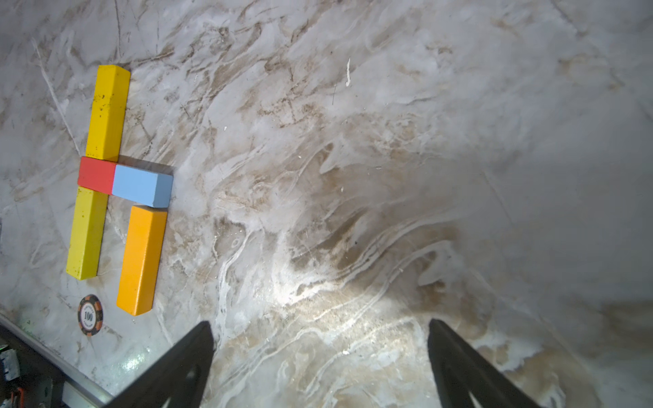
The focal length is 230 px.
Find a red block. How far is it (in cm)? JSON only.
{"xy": [96, 170], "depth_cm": 23.1}
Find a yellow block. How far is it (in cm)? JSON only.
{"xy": [146, 228], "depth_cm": 20.4}
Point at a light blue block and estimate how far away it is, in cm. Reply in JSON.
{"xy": [141, 186], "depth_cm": 20.7}
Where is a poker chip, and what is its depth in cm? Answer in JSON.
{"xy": [89, 310], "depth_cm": 24.8}
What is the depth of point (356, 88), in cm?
15.9
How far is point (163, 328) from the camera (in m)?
0.21
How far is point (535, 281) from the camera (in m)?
0.12
